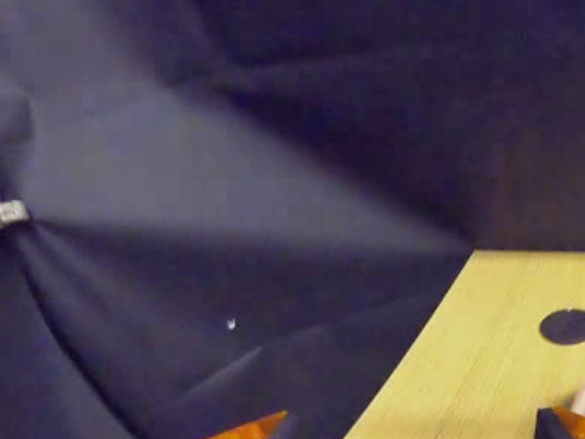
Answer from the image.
Quick one: depth of the surface at (x=229, y=352)? [centimetres] Tell me briefly. Maybe 58.1 cm.
How far is the surface at (x=148, y=245) away from the surface at (x=229, y=352)? [centimetres] Tell me briefly. ~18.3 cm
does the camera sit more than 20 cm from the surface at (x=524, y=381) yes
